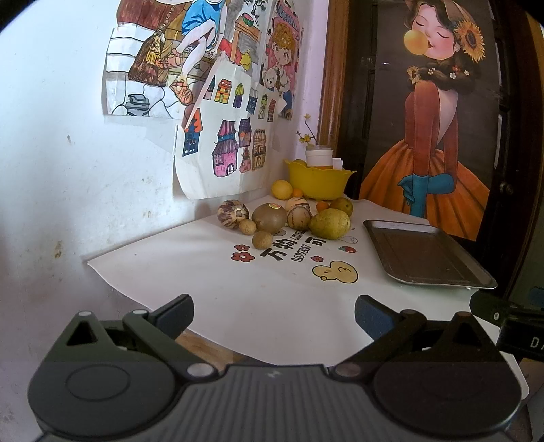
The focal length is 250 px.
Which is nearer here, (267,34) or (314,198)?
(267,34)

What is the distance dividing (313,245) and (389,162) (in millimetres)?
755

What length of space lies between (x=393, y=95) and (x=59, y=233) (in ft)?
3.73

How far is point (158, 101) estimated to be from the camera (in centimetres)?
28.9

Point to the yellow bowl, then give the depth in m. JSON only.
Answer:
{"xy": [320, 184], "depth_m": 0.694}

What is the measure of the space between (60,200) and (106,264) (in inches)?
3.69

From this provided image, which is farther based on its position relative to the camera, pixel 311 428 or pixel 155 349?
pixel 155 349

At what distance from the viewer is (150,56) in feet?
0.79

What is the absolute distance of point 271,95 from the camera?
0.57 meters

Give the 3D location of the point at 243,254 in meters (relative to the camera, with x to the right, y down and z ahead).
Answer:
(-0.043, 0.026, 0.343)

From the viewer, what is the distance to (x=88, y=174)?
22.7 centimetres

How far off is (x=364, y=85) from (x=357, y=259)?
0.88 m

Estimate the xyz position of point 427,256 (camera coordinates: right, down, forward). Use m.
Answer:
(0.280, 0.039, 0.402)

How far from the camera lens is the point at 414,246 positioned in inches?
17.55

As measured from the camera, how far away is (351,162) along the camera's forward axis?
1013 millimetres

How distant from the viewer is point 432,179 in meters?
0.89

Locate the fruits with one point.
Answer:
[289, 214]

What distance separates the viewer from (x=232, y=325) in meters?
0.21

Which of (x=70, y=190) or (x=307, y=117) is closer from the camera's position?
(x=70, y=190)
